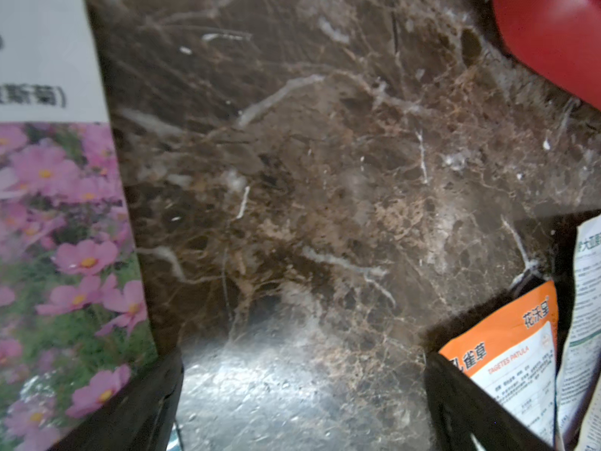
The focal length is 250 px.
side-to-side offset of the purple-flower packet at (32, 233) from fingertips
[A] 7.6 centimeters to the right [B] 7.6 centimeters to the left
B
